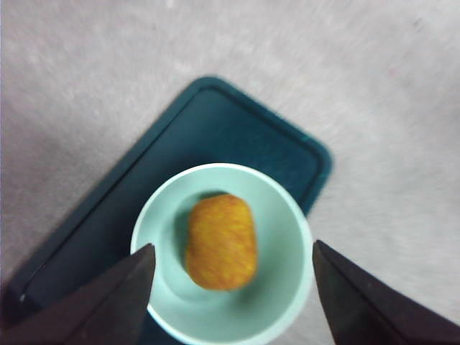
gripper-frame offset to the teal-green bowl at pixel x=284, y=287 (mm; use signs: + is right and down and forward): [34, 85, 83]
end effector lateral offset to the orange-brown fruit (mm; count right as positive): -11
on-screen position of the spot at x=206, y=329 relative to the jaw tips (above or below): below
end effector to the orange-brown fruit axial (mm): 94
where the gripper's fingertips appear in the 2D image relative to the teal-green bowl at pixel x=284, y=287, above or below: above
